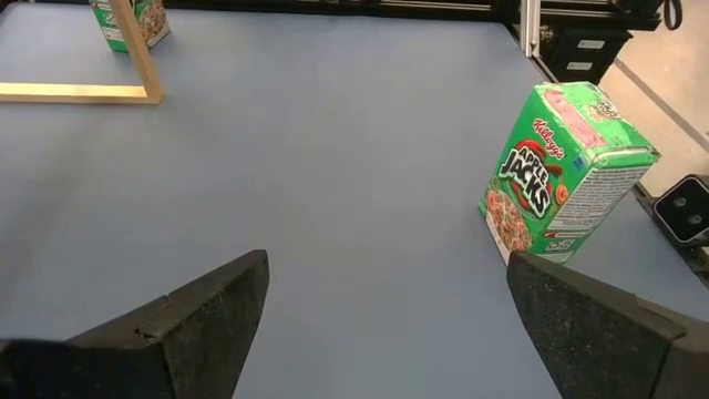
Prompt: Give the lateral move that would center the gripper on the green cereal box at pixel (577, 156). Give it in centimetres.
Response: 11.0 centimetres to the right

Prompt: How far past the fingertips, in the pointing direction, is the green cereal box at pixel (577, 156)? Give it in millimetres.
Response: 96 millimetres

